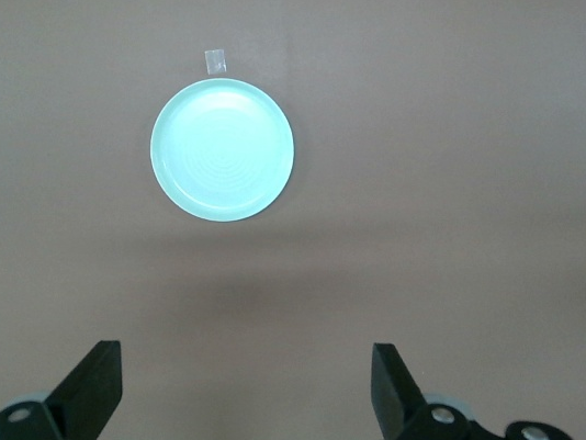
To center on the green plate at 224,150, the arm must translate left.
The camera is separated from the green plate at 224,150 by 565 mm.
According to the wrist camera, the green plate at 224,150 sits relative to the claw's center line at 80 mm up.
